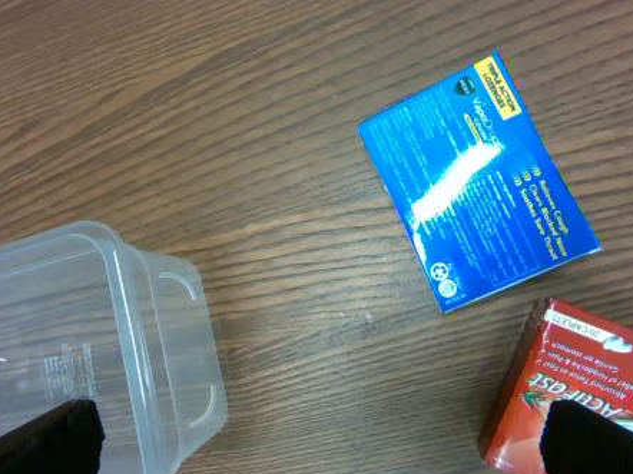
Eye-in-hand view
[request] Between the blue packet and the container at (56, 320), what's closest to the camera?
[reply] In the depth comparison of the blue packet and the container at (56, 320), the closer one is the blue packet.
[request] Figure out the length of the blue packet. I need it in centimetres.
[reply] Tip to tip, the blue packet measures about 11.1 centimeters.
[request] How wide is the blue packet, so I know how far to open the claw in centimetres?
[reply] Measured across, the blue packet comes to 7.7 centimeters.
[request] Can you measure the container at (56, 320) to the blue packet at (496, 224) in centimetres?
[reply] The vector from the container at (56, 320) to the blue packet at (496, 224) has a length of 29.2 centimeters.
